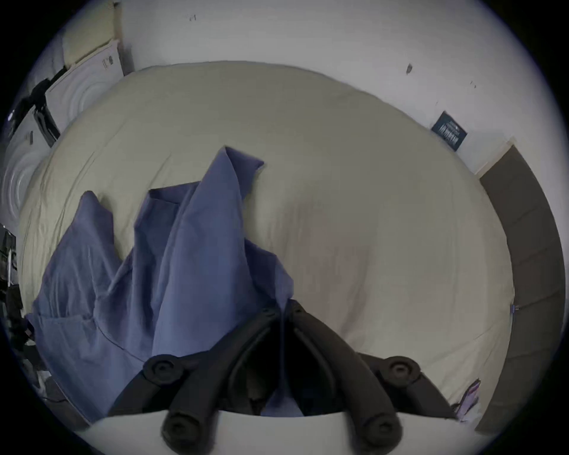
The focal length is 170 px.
From the viewpoint of this photo, the point at (301, 105) is 269 millimetres away.
The photo places the point at (196, 120) at a depth of 207 millimetres.
The range from the camera to the point at (307, 326) is 73 millimetres.
The camera depth at the point at (408, 131) is 344 millimetres.
Between the point at (206, 130) and the point at (281, 89), the object deeper in the scene is the point at (281, 89).
